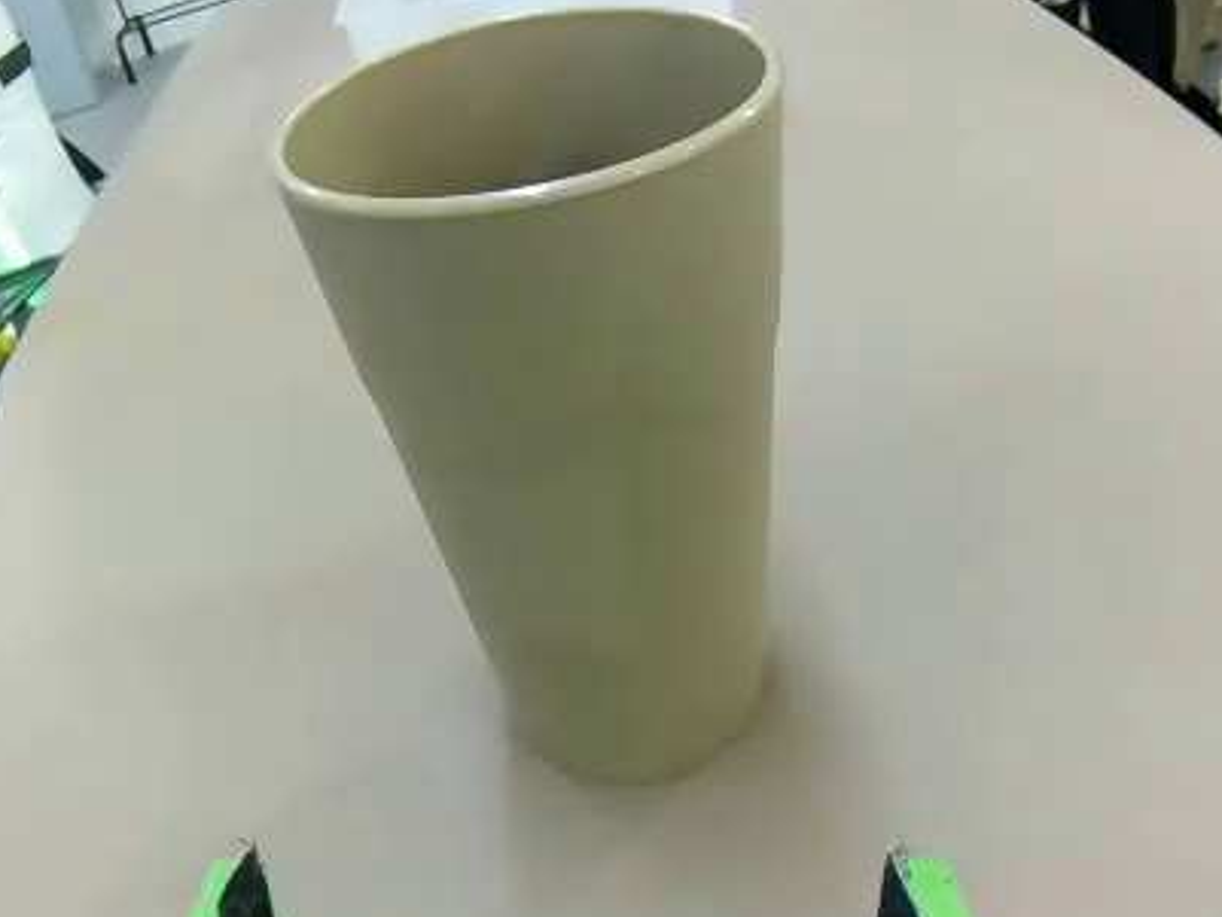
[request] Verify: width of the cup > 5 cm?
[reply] Yep
